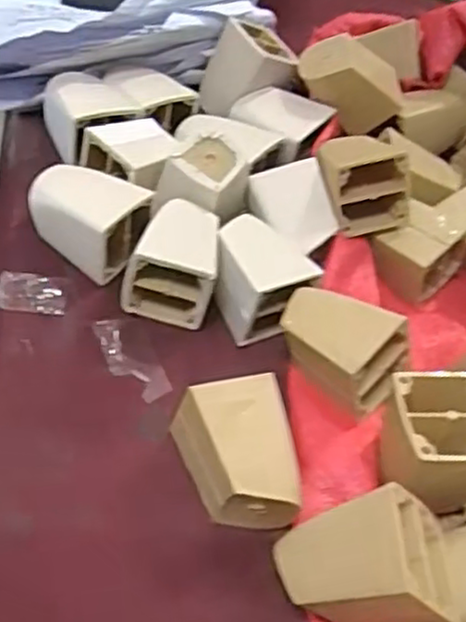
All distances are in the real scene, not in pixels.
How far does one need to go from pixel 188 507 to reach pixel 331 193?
0.805ft

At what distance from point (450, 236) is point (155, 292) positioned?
22.4 cm

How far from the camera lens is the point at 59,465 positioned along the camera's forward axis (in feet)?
1.412

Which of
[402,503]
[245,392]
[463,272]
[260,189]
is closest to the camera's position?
[402,503]

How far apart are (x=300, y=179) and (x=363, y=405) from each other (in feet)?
0.590

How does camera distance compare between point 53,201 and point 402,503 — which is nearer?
point 402,503

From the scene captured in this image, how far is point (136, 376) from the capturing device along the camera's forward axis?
18.67 inches

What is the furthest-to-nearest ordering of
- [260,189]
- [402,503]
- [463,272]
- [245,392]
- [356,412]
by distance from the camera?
[463,272], [260,189], [356,412], [245,392], [402,503]

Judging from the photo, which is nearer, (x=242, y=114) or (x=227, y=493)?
(x=227, y=493)

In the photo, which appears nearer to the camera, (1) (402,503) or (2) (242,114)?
(1) (402,503)

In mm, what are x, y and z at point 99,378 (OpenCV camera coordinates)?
(-88, 44, 469)

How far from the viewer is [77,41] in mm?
569

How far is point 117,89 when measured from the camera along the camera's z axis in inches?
22.89

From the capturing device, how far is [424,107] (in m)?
0.636

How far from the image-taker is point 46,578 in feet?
1.269

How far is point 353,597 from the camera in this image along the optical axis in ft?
1.162

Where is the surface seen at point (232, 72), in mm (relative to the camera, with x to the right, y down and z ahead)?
(-1, -210, 627)

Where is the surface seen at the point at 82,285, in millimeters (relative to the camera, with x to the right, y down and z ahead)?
(-108, -18, 512)

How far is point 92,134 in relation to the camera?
0.532 m

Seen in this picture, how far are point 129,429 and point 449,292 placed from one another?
285 mm

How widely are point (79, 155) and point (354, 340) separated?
0.255 metres

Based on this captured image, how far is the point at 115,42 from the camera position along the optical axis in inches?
22.94

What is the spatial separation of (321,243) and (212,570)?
23.6 centimetres
